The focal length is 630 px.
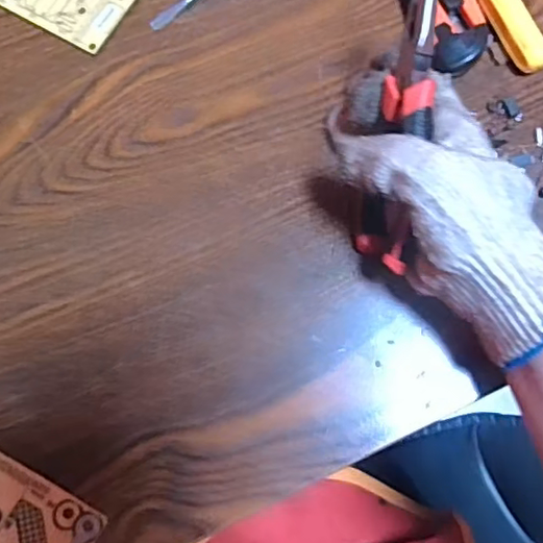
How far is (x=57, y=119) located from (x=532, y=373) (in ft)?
0.958

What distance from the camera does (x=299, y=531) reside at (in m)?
0.483

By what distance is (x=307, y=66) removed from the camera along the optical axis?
1.228 ft

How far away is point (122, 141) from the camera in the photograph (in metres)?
0.368

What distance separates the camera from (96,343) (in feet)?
1.149

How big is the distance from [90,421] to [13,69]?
21.0cm

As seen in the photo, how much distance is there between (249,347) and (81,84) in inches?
7.29

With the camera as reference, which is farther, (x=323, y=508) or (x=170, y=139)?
(x=323, y=508)

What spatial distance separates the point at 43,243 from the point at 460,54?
0.864ft

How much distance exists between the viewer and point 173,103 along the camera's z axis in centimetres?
37.0

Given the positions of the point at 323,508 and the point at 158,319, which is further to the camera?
the point at 323,508

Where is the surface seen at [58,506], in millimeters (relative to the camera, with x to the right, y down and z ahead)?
(-73, 79, 235)

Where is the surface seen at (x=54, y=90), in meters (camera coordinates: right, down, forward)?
(-0.128, -0.110, 0.374)

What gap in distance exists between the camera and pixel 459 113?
11.77 inches

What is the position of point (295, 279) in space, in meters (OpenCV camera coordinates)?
(0.014, 0.003, 0.352)

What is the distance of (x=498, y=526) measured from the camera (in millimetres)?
617

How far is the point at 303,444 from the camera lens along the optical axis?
1.097 ft

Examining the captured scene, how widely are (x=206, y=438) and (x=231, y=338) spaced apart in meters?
0.052

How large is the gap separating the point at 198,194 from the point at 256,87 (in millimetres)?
75

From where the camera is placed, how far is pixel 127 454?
1.128 ft
